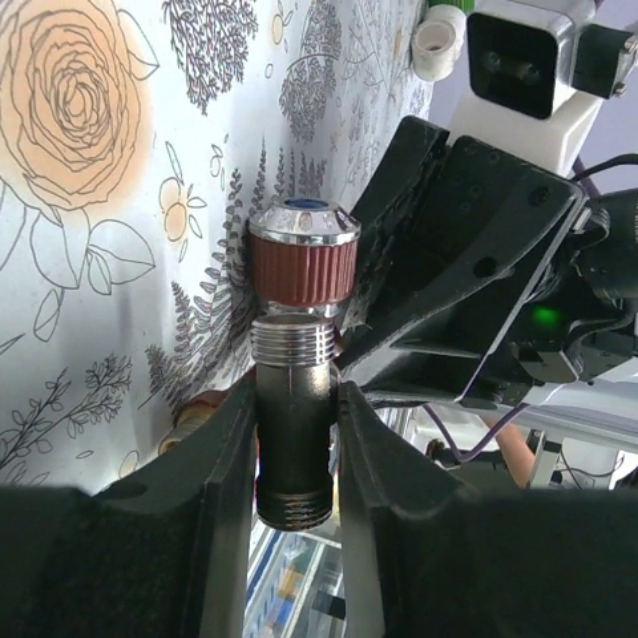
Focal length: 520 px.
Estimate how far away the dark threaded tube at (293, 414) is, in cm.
12.4
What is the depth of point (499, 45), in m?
0.202
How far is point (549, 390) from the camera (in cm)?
41.4
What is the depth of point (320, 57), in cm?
21.3
